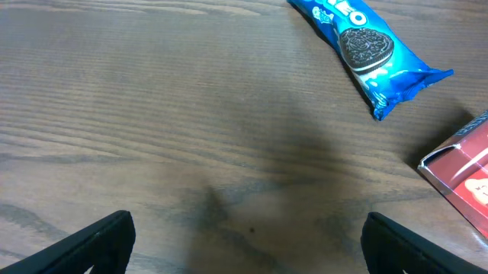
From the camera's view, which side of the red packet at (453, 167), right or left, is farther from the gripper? right
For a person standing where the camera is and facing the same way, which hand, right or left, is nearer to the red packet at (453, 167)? right
